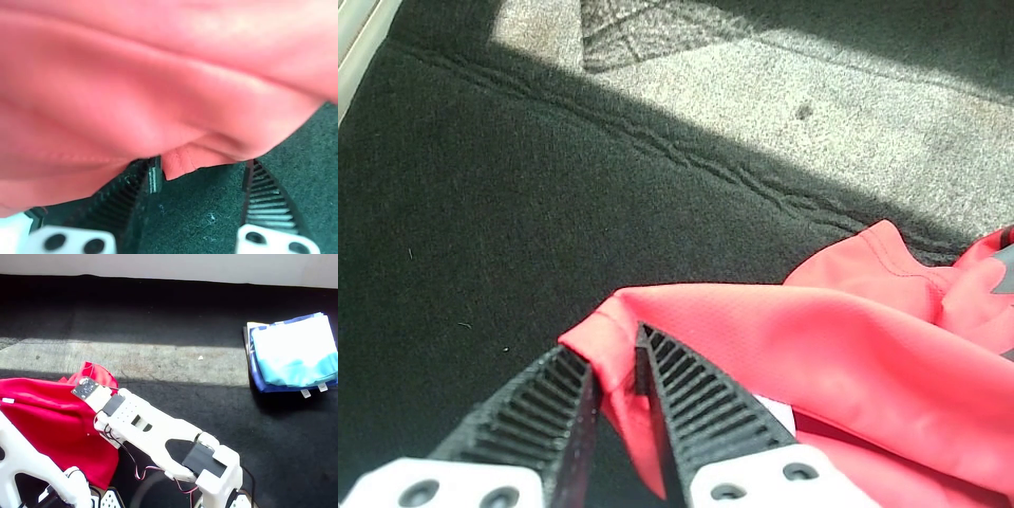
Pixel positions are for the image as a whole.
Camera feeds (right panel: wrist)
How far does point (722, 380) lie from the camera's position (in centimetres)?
10.2

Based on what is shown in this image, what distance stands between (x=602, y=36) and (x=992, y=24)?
24.1 cm

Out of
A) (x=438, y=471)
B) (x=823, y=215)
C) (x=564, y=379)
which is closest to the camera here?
(x=438, y=471)

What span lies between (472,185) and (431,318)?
95mm

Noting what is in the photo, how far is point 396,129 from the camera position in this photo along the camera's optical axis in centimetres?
36.7

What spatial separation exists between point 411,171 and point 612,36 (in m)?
0.18

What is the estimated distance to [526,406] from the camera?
0.09m

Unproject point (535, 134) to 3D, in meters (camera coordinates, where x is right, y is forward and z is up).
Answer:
(-0.090, 0.336, 0.078)

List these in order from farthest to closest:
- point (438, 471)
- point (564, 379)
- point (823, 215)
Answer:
point (823, 215) > point (564, 379) > point (438, 471)

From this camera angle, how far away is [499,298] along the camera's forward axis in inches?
12.48

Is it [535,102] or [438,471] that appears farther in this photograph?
[535,102]

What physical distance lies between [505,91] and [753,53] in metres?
0.18

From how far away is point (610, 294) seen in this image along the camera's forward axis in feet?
0.98

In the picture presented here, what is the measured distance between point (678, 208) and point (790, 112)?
90mm

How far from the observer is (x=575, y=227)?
314 millimetres

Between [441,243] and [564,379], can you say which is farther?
[441,243]

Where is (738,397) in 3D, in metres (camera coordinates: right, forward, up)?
(0.015, 0.097, -0.030)

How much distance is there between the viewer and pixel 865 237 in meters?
0.27

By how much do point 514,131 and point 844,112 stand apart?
22.0cm

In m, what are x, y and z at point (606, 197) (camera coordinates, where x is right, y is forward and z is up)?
(-0.038, 0.314, 0.033)

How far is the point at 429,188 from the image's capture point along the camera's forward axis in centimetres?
34.8

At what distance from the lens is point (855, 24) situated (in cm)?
29.5
